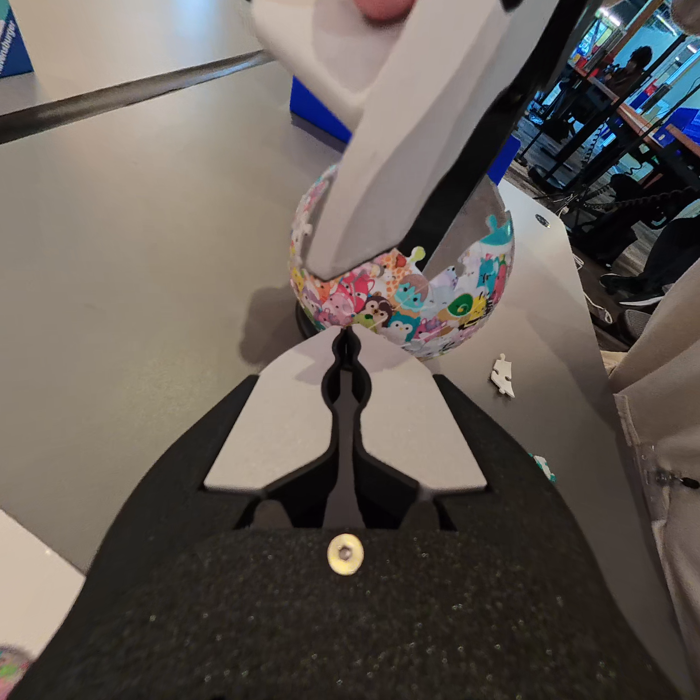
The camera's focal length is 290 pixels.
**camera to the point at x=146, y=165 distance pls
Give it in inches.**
9.2 in

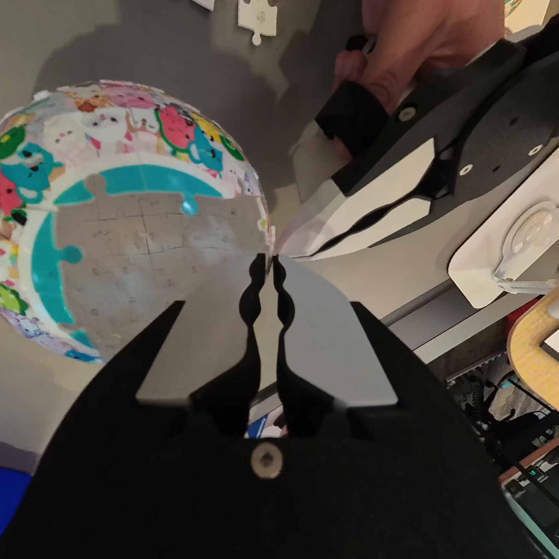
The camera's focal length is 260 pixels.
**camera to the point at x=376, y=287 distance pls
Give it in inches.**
13.0 in

